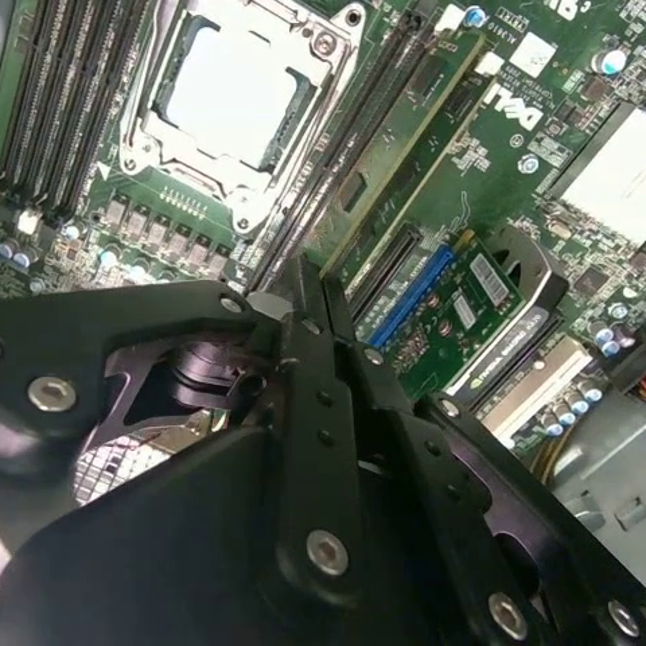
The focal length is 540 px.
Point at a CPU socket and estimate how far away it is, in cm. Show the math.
Location: (240, 84)
Opposite edges: (149, 45), (324, 130)
Size in pixels = sqrt((324 - 149)^2 + (130 - 45)^2) = 195 px
Physical size ≈ 7.6 cm
Distance from the camera = focal length * physical size / size in pixels = 540 * 7.6 / 195 = 21.0 cm
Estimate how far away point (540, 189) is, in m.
0.23
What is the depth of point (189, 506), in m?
0.07
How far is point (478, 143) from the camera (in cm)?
21.9
